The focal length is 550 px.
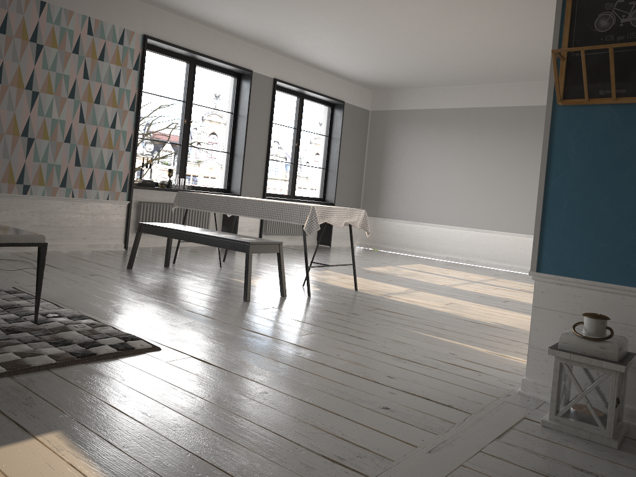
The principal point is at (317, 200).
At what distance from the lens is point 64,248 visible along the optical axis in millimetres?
6085

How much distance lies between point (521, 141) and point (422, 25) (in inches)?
126

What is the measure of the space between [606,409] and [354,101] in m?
8.41

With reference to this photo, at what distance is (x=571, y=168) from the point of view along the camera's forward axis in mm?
2591

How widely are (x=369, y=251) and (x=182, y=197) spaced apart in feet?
15.2

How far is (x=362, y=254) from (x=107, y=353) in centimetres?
668

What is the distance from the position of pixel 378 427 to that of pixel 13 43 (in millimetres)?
5358

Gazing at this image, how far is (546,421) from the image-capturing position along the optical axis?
89.1 inches

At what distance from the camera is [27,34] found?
563cm

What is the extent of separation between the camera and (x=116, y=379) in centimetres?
234

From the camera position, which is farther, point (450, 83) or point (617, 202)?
point (450, 83)

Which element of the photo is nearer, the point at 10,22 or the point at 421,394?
the point at 421,394

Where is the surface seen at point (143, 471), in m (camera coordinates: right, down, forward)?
(-0.52, 0.80, 1.62)

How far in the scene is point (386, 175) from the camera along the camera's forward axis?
404 inches

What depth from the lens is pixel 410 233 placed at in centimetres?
986

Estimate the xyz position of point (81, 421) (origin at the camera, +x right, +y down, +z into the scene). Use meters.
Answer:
(-0.82, 0.77, 1.91)

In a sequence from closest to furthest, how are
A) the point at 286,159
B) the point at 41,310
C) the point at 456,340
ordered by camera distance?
the point at 41,310, the point at 456,340, the point at 286,159

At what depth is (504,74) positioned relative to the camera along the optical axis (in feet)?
27.4

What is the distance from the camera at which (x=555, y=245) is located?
103 inches

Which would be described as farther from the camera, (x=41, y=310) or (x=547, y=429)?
(x=41, y=310)

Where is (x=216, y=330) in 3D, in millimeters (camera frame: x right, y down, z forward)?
(-610, 780, 3302)

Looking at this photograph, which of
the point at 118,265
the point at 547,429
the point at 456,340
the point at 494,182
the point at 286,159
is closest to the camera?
the point at 547,429

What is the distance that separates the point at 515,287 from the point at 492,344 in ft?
10.7
